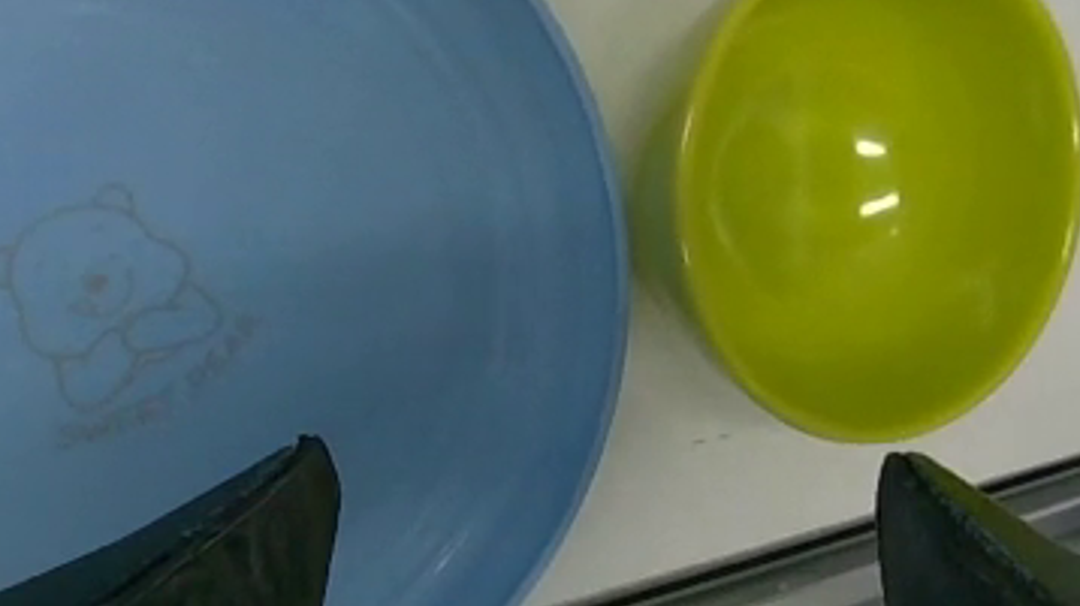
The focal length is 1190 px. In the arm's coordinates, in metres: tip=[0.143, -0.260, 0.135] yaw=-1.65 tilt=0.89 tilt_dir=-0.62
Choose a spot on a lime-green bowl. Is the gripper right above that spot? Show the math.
Lime-green bowl: pixel (864, 179)
Where the gripper would land: (325, 338)
Offset right in the image: about 0.132 m
Offset up in the image: about 0.034 m
Image right, in the arm's axes = (cos(yaw), sin(yaw)) = (cos(-1.65), sin(-1.65)) = (-0.079, -0.997)
Image up, in the arm's axes = (-sin(yaw), cos(yaw)) = (0.997, -0.079)
Move = offset right * image right + offset up * image up = 0.132 * (-0.079, -0.997) + 0.034 * (0.997, -0.079) = (0.023, -0.134) m
Target = tip + move = (0.143, -0.260) + (0.023, -0.134) = (0.166, -0.394) m
Length of the move = sqrt(0.023^2 + (-0.134)^2) = 0.136 m
Lined up (within 0.02 m)? 0.136 >= 0.02, so no
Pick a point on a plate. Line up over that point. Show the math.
Plate: pixel (140, 140)
Where the gripper would land: (325, 338)
Offset right in the image: about -0.034 m
Offset up in the image: about 0.041 m
Image right, in the arm's axes = (cos(yaw), sin(yaw)) = (cos(-1.65), sin(-1.65)) = (-0.079, -0.997)
Image up, in the arm's axes = (-sin(yaw), cos(yaw)) = (0.997, -0.079)
Move = offset right * image right + offset up * image up = -0.034 * (-0.079, -0.997) + 0.041 * (0.997, -0.079) = (0.044, 0.031) m
Target = tip + move = (0.143, -0.260) + (0.044, 0.031) = (0.187, -0.229) m
Length of the move = sqrt(0.044^2 + 0.031^2) = 0.054 m
Lined up before moving (within 0.02 m)? 0.054 >= 0.02, so no
